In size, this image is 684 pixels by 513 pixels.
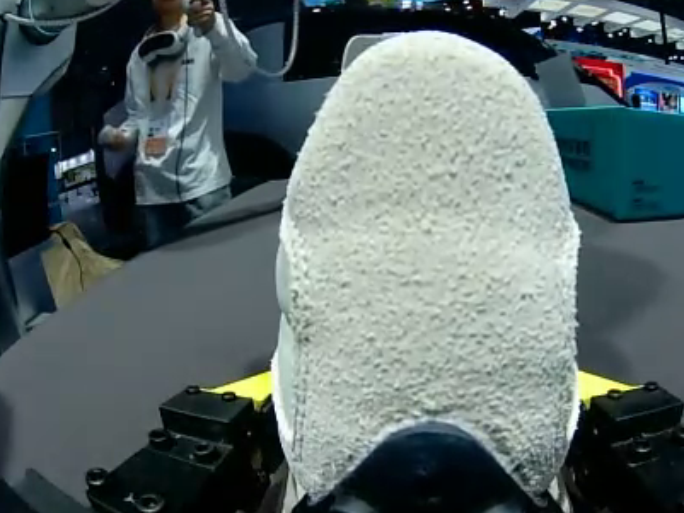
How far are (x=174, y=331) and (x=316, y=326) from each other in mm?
212

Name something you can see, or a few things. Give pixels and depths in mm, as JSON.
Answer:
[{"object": "shoe", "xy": [428, 273], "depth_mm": 59}]

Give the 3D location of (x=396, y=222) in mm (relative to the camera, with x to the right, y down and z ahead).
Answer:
(9, -6, 62)

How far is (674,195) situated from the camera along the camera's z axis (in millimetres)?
306

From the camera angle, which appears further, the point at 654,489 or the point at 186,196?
the point at 186,196

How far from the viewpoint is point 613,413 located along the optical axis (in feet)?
0.19

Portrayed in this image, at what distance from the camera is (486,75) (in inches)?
2.33

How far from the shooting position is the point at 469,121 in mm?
59

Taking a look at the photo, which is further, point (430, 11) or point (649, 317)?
point (430, 11)

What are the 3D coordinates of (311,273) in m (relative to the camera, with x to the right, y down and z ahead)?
(-0.006, 0.003, 0.067)

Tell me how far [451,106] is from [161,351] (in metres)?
0.23

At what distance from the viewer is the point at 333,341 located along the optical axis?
64 mm

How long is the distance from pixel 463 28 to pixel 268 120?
1600mm

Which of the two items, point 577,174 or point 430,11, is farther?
point 430,11

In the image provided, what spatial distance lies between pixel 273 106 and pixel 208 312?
99.38 inches

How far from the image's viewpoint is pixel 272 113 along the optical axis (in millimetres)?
2495

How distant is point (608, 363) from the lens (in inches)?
5.45

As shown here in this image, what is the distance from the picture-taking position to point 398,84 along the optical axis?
0.203ft
